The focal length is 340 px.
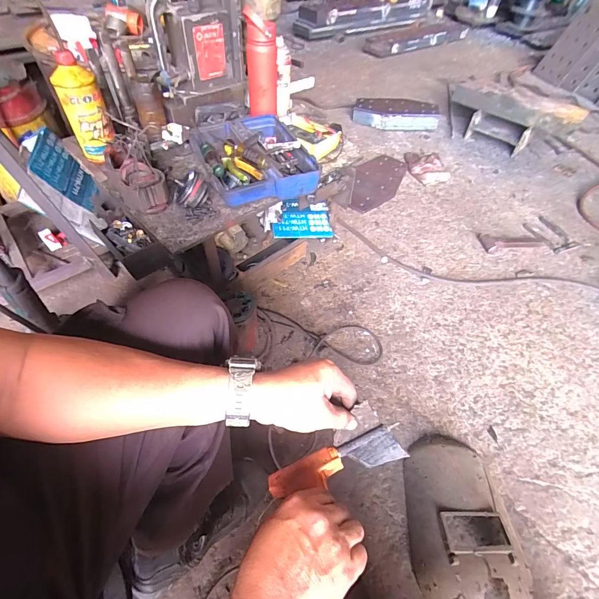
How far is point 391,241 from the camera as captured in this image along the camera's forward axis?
1.200 metres

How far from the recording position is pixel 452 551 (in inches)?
23.21

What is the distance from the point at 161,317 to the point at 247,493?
0.420m

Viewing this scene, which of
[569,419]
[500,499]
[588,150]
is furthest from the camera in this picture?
[588,150]

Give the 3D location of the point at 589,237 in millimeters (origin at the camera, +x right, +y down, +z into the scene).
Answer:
(1086, -234, 1276)

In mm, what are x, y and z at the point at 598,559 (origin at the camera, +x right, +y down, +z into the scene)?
(566, 492, 644)

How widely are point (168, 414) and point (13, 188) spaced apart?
1.211m

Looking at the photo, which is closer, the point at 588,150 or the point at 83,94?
the point at 83,94

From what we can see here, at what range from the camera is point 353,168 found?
3.004 feet

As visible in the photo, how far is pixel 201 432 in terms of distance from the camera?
44.8 cm

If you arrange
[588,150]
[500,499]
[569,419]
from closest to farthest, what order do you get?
[500,499], [569,419], [588,150]

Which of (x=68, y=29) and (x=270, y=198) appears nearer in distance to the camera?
(x=270, y=198)

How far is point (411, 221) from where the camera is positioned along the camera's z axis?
50.08 inches

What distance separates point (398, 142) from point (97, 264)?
1.415 m

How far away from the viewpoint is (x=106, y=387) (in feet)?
1.035

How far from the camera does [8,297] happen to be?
0.568 metres

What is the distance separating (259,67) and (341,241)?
554mm

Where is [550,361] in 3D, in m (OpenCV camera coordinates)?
(0.676, 0.167, 0.918)

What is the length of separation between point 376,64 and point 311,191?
2095 mm

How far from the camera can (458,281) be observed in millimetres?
1086

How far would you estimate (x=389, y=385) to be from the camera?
0.849 metres

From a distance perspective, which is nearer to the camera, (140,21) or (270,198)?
(270,198)

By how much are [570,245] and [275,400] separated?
1.370 meters
